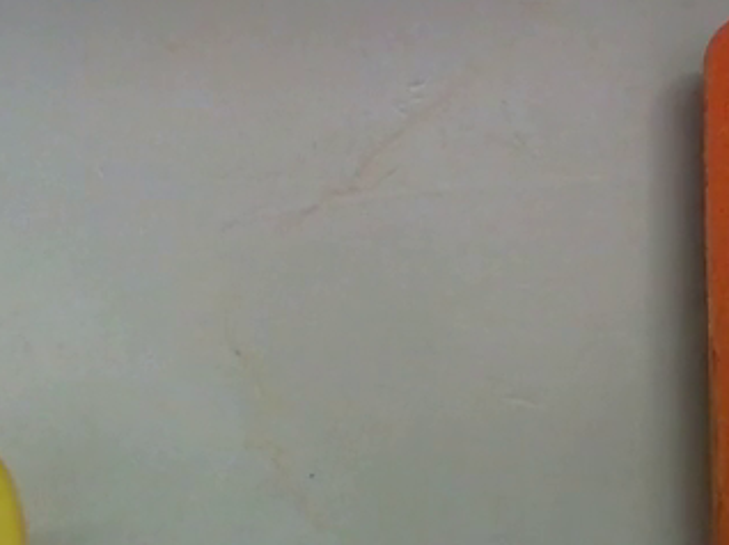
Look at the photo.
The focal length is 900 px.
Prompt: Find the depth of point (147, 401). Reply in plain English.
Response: The distance between the camera and point (147, 401) comes out to 11.7 cm.

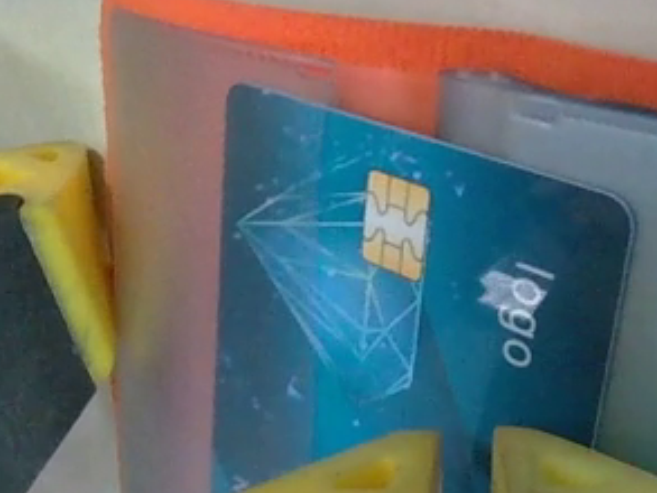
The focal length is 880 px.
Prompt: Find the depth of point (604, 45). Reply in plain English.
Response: The distance between the camera and point (604, 45) comes out to 8.6 cm.

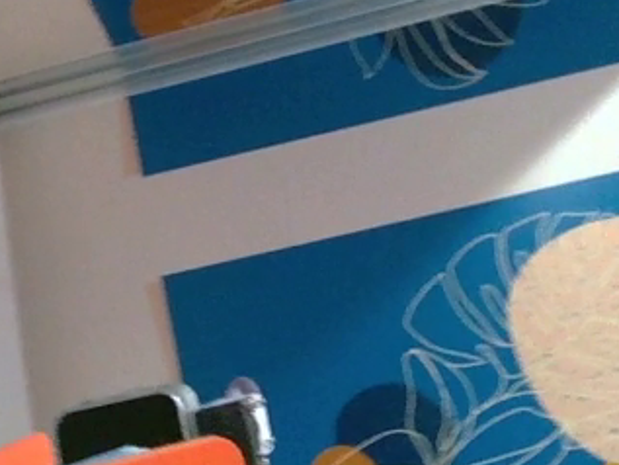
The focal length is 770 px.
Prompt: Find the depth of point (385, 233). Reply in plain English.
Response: The distance between the camera and point (385, 233) comes out to 79.6 cm.

